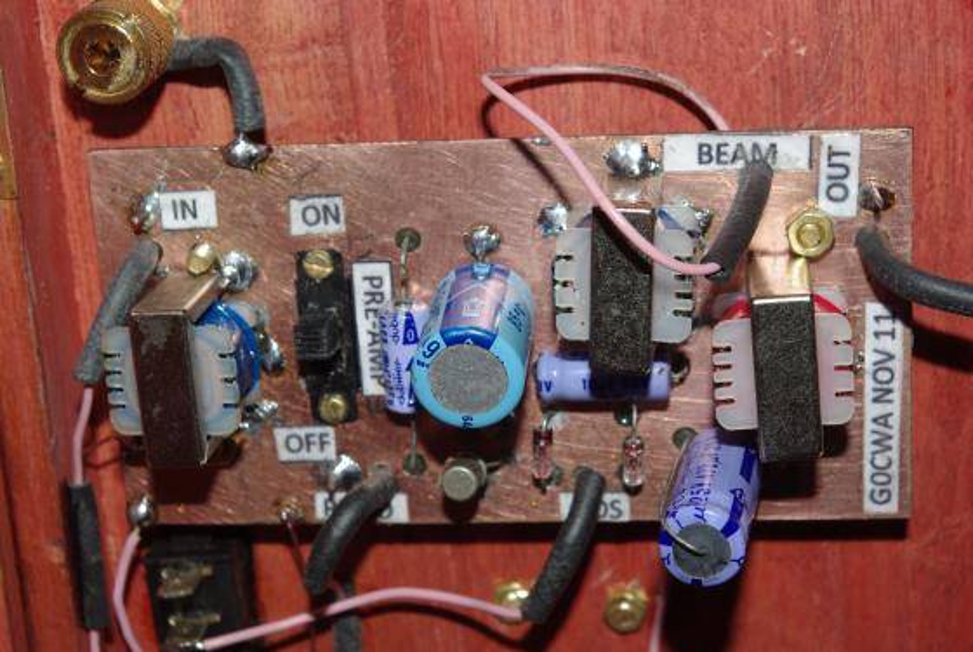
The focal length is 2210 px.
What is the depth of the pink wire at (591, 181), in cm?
27.6
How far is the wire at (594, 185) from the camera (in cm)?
27.6
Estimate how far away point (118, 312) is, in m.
0.290
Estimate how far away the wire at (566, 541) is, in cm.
29.9
